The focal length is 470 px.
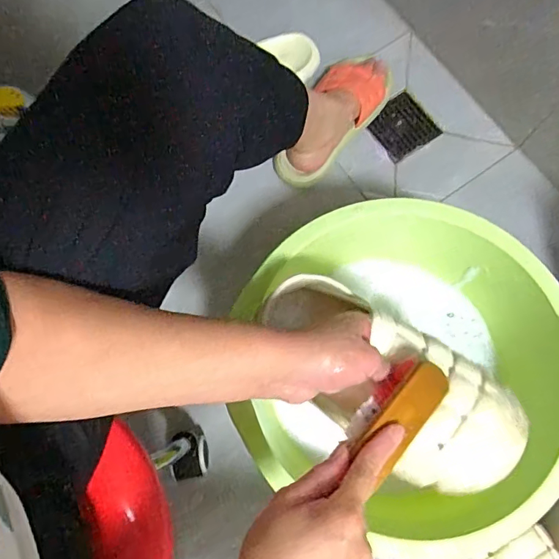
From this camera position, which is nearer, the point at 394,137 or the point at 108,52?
the point at 108,52

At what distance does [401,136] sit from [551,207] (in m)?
0.259

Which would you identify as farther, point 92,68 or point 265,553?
point 92,68

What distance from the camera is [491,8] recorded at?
25.14 inches

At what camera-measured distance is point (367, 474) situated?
1.057 ft

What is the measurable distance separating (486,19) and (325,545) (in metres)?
0.684

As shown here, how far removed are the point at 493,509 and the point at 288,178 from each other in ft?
1.626

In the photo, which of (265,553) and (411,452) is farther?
(411,452)

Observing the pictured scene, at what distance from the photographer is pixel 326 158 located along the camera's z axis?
2.300 ft

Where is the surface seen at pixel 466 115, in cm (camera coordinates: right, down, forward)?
(31.3, -27.3, 78.5)

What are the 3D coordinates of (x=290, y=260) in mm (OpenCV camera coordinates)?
(13, -22, 531)

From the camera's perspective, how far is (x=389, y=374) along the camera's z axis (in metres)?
0.388

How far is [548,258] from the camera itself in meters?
0.730

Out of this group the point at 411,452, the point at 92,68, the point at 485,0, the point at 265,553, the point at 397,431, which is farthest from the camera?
the point at 485,0

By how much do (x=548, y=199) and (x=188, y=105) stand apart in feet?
2.034

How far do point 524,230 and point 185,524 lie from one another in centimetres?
65.9

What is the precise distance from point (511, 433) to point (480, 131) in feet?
1.857

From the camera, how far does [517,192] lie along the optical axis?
74.7 cm

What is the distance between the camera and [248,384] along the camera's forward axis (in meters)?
0.344

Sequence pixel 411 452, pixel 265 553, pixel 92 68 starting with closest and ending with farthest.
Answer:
pixel 265 553
pixel 92 68
pixel 411 452

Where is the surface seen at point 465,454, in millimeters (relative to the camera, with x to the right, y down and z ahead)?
(149, 140, 377)

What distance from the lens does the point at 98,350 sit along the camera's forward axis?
11.34 inches

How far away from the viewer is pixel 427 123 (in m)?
0.781
